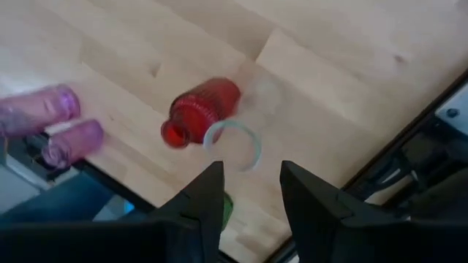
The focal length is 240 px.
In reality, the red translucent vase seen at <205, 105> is 1.7in wide.
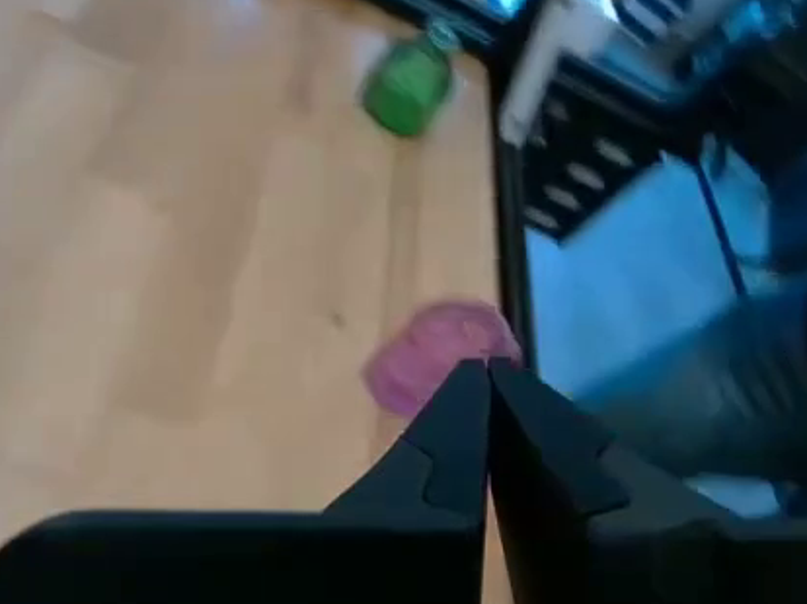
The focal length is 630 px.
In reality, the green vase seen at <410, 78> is 2.3in wide.
